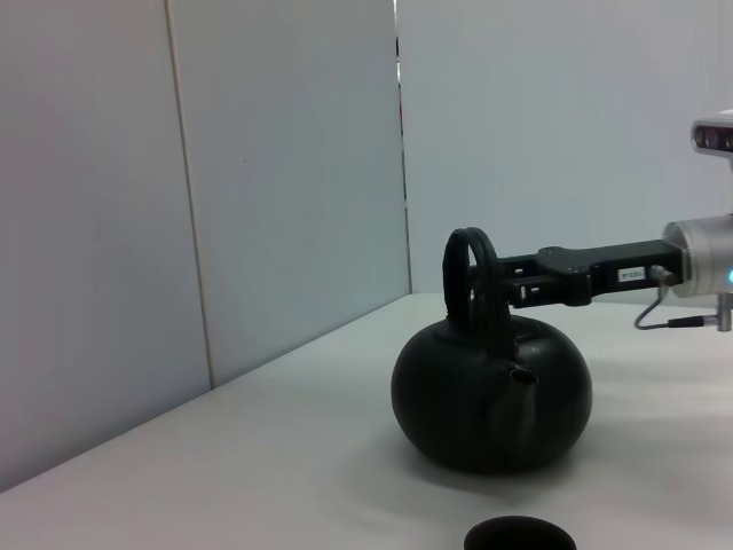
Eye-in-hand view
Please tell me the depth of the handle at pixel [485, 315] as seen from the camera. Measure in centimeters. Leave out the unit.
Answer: 44.0
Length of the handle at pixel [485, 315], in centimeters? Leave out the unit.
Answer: 7.4
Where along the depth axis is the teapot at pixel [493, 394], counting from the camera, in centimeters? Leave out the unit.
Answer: 42.3
